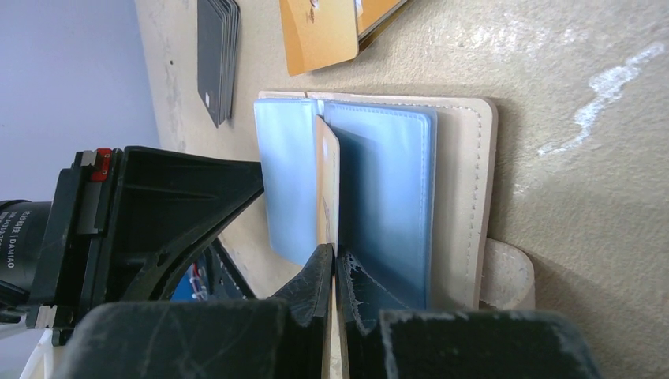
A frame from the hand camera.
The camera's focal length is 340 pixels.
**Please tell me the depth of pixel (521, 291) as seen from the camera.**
about 90 mm

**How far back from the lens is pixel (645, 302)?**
about 74 mm

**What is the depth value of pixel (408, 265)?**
about 120 mm

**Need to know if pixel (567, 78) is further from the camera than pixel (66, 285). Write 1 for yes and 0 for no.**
0

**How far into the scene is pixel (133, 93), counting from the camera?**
about 648 mm

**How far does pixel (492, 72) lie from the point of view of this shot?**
about 91 mm

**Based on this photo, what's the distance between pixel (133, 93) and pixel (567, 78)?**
about 744 mm

